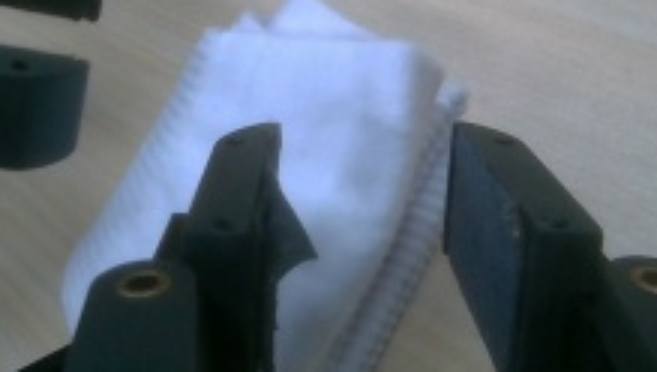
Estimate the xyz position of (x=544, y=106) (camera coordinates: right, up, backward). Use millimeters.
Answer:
(51, 19, -156)

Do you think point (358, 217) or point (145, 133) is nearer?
point (358, 217)

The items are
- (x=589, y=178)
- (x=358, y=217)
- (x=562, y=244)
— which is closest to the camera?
(x=562, y=244)

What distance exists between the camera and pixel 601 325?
70mm

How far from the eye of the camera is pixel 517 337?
75 millimetres

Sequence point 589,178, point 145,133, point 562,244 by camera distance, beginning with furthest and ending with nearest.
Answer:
point 145,133
point 589,178
point 562,244

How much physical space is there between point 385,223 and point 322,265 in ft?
0.037

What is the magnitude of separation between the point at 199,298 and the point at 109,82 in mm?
155

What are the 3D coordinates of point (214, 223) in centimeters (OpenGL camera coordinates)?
(-1.3, -0.4, -7.2)

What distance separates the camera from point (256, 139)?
3.55 inches

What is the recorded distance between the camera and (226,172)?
8.3 centimetres

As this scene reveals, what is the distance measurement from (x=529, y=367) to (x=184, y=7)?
0.530ft

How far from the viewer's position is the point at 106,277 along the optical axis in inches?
2.70

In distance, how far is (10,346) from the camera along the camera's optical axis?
19.6 cm

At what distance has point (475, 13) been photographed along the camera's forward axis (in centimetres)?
16.7

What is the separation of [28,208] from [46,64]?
0.105 metres

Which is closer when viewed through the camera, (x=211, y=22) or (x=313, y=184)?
(x=313, y=184)

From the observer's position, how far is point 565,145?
0.152 meters

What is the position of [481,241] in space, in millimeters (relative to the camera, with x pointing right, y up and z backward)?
(19, -7, -84)

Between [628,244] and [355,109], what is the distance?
79 mm

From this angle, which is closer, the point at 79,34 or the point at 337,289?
the point at 337,289

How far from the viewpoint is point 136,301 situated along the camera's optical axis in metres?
0.066

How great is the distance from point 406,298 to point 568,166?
48mm
